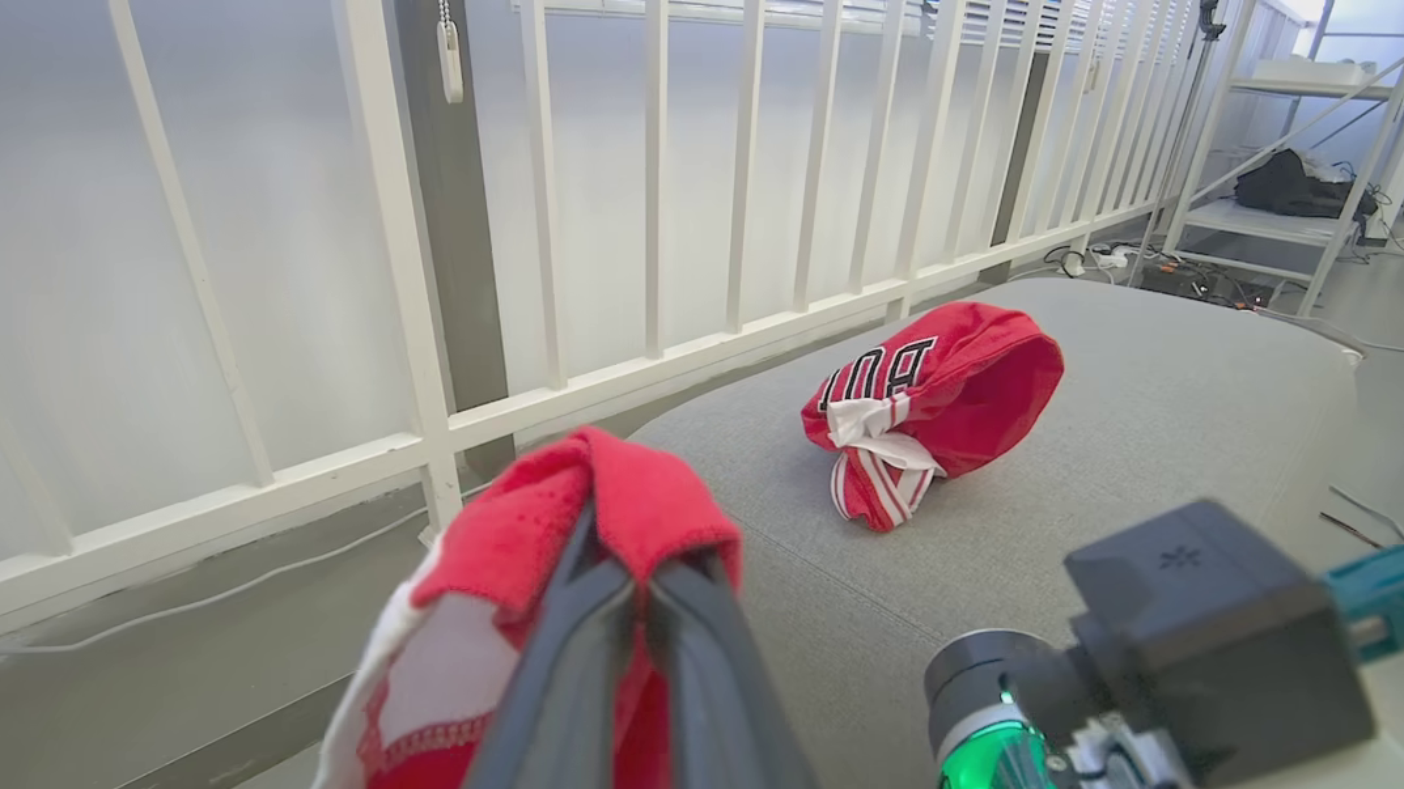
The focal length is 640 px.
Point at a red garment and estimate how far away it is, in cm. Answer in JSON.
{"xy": [923, 410], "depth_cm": 47.7}
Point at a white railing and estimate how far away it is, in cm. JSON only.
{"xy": [1115, 93], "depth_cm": 184.6}
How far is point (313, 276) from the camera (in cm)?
90.7
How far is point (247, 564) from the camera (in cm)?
89.4
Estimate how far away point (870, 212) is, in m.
1.315
